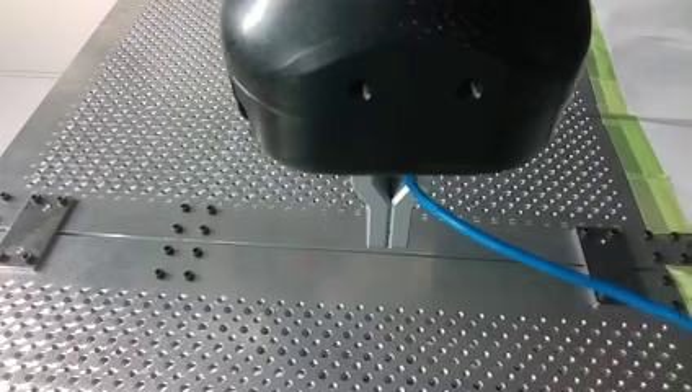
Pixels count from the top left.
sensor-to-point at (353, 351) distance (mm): 464
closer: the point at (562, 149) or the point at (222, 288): point at (222, 288)
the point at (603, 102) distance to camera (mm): 722
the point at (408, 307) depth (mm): 496
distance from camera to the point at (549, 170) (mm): 628
